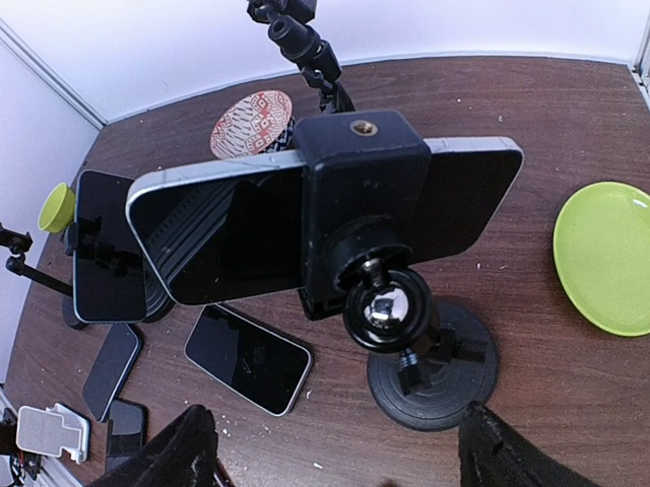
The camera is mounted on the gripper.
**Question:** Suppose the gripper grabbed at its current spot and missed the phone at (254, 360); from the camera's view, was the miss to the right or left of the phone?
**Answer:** Right

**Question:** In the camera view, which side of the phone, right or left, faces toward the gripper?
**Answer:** Right

